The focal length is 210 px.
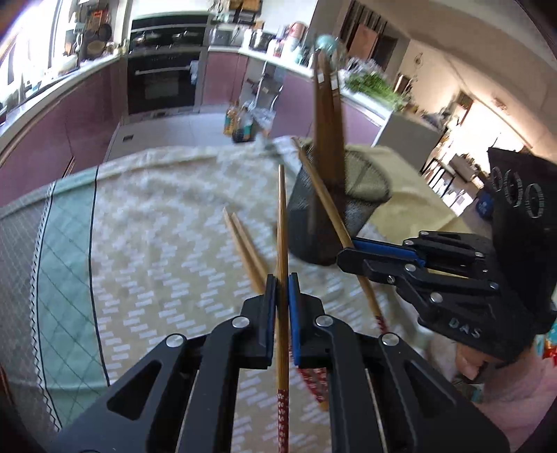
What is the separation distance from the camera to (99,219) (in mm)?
177

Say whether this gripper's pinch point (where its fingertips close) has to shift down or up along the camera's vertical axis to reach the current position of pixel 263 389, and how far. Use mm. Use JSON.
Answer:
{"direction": "down", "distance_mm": 89}

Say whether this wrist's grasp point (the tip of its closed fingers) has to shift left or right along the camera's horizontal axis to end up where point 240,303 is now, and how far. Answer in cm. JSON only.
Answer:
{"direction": "left", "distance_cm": 3.3}

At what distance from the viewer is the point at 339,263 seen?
0.138 m

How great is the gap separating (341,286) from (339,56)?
5.771ft

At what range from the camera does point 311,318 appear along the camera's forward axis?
8.3 cm

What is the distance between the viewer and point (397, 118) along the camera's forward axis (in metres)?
0.656

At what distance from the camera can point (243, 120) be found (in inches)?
63.64

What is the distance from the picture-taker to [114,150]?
1322 millimetres

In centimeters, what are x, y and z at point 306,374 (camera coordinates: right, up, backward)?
(2.1, -11.8, -13.9)

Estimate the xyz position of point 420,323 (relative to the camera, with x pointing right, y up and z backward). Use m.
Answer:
(0.072, -0.051, -0.085)

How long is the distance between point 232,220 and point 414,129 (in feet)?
3.046

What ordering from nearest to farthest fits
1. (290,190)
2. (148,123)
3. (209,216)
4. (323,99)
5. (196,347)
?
(196,347) → (323,99) → (209,216) → (290,190) → (148,123)

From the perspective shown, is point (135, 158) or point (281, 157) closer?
point (135, 158)

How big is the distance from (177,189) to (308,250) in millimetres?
167

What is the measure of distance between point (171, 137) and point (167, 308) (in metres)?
1.885

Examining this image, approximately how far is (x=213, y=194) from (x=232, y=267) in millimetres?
97

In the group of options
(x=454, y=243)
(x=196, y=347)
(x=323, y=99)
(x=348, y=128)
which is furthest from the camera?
(x=348, y=128)

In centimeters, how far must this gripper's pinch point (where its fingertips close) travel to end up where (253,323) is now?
5.2

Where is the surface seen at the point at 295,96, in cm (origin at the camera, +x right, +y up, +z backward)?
(9.0, 76.3, -111.0)

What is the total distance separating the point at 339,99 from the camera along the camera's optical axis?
0.585ft

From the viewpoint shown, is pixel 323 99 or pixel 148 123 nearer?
pixel 323 99

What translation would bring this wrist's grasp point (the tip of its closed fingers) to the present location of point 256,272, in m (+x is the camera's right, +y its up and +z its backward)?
(-0.022, -0.008, -0.061)

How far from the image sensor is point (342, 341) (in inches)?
2.60

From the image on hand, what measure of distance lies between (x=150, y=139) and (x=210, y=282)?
74.37 inches

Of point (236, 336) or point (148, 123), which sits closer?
point (236, 336)

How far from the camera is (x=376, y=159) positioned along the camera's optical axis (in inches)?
17.19
